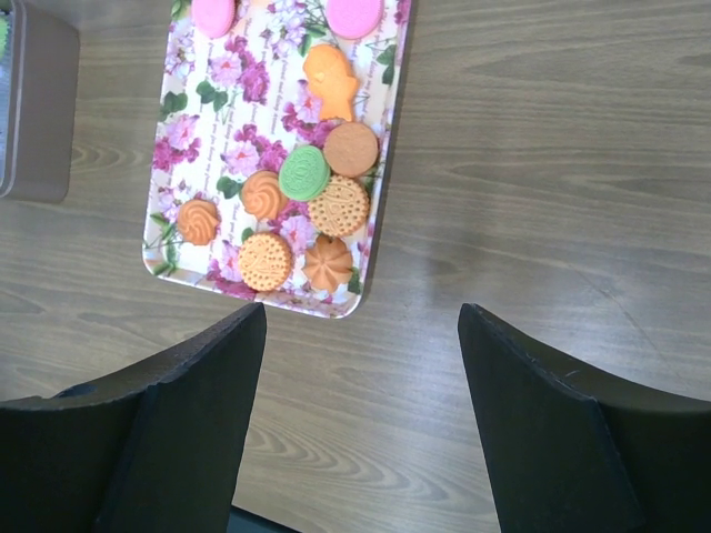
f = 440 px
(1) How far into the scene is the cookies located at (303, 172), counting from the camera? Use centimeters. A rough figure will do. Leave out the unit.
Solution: 33
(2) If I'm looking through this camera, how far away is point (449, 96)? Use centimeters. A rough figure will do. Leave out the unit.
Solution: 32
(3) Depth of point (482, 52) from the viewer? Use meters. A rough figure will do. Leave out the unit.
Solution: 0.31
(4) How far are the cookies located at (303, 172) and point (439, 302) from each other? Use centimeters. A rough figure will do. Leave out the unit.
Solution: 14
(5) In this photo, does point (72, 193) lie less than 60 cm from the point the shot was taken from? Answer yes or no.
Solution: Yes.
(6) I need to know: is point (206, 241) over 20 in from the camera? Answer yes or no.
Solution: No.
